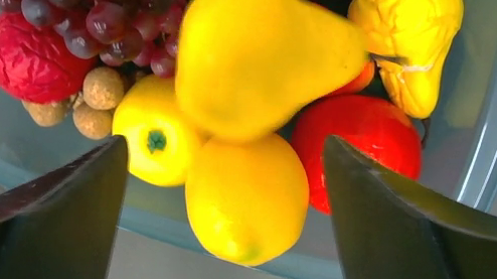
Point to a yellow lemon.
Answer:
x=245, y=202
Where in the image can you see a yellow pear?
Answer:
x=256, y=61
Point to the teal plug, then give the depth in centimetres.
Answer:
No teal plug visible.
